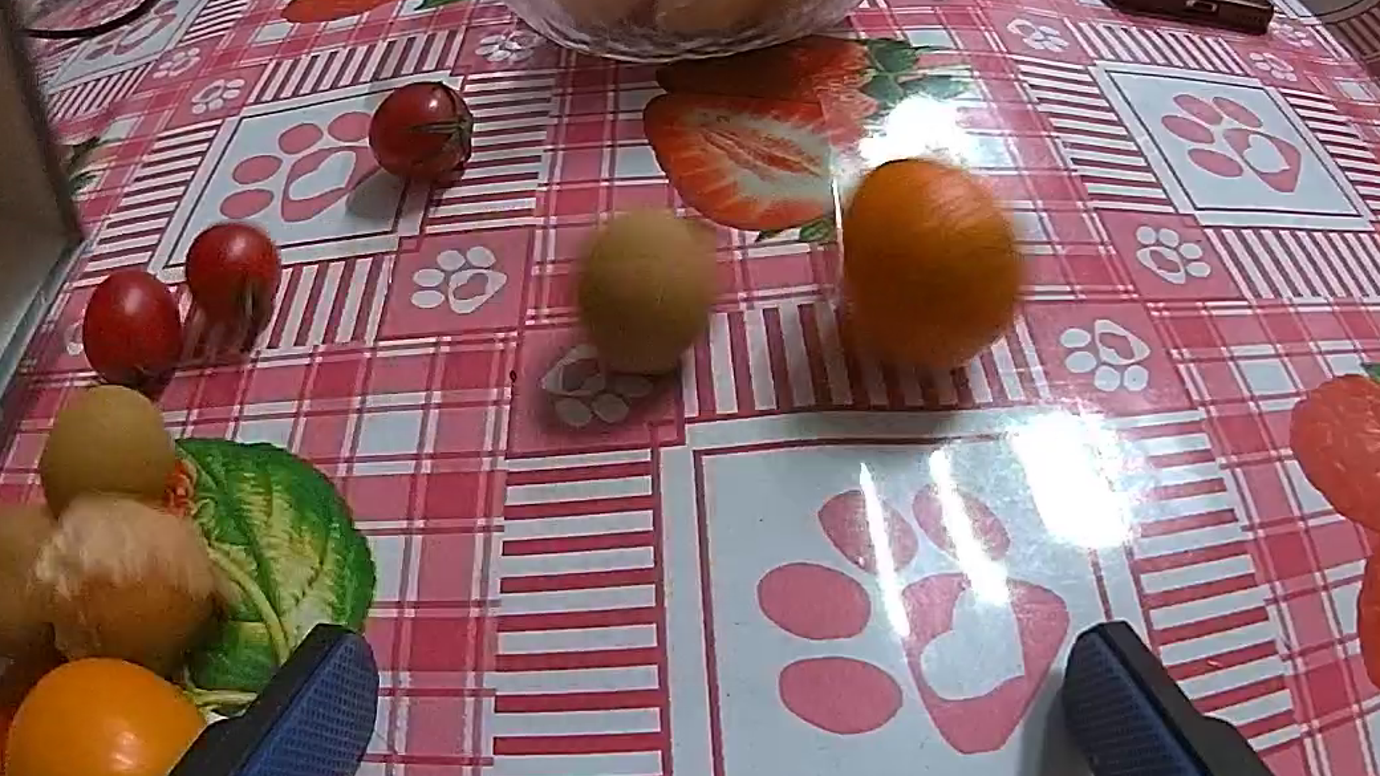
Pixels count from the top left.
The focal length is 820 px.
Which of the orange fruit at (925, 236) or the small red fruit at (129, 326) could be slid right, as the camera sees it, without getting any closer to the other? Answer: The orange fruit.
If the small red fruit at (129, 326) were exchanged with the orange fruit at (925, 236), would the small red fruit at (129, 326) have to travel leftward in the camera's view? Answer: No.
